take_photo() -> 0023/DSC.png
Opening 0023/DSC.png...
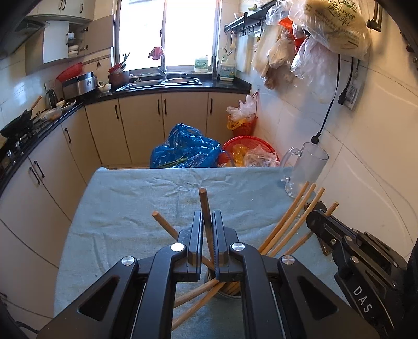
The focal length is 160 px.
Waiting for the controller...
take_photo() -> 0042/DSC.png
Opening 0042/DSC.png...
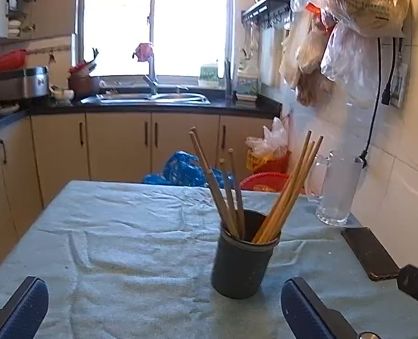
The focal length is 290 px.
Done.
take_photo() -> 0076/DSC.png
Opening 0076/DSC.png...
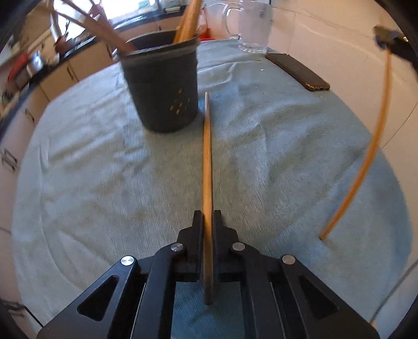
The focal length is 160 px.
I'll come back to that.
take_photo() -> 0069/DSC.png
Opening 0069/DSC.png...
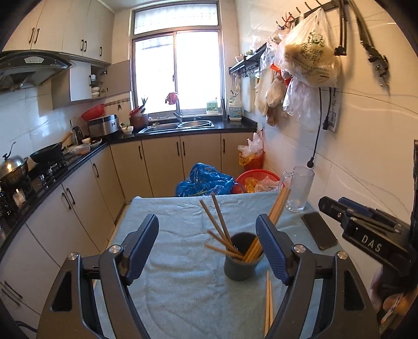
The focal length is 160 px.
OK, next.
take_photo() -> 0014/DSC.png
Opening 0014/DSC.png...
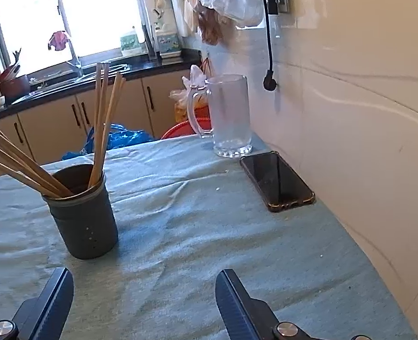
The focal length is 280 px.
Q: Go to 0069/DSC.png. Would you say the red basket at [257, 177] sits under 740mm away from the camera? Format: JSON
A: {"estimate": false}
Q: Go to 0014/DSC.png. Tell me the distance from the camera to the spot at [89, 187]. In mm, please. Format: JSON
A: {"estimate_mm": 308}
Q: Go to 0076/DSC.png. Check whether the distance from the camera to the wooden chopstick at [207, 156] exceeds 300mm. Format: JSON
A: {"estimate": false}
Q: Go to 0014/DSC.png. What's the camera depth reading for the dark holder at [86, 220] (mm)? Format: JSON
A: {"estimate_mm": 295}
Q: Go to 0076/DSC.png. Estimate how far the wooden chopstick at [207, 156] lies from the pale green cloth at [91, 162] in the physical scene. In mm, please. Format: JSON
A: {"estimate_mm": 142}
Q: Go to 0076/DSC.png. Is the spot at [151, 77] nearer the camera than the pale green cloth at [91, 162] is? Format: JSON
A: {"estimate": true}
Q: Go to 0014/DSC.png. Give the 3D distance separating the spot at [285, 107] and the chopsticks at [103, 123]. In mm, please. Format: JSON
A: {"estimate_mm": 545}
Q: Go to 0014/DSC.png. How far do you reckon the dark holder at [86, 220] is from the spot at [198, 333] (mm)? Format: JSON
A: {"estimate_mm": 179}
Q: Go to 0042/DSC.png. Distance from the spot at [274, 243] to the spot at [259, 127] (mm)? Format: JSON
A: {"estimate_mm": 1300}
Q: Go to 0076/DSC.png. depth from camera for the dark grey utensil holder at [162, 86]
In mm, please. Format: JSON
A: {"estimate_mm": 122}
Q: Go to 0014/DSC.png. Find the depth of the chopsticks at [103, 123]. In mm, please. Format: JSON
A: {"estimate_mm": 300}
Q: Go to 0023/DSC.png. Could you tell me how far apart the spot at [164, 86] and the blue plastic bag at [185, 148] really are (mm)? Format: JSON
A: {"estimate_mm": 709}
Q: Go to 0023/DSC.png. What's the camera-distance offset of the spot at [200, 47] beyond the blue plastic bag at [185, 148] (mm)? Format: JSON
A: {"estimate_mm": 567}
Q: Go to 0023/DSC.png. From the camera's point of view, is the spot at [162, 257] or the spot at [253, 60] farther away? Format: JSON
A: {"estimate": "spot at [253, 60]"}
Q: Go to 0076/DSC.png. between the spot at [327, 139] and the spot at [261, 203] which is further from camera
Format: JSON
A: {"estimate": "spot at [327, 139]"}
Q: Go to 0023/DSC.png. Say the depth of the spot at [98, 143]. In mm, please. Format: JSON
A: {"estimate_mm": 1267}
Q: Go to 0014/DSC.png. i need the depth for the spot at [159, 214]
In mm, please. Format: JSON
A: {"estimate_mm": 400}
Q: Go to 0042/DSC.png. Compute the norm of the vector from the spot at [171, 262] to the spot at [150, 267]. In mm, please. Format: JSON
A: {"estimate_mm": 35}
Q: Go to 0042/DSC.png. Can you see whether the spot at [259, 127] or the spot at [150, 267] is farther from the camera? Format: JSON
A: {"estimate": "spot at [259, 127]"}
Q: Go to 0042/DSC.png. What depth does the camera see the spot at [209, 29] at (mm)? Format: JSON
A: {"estimate_mm": 1959}
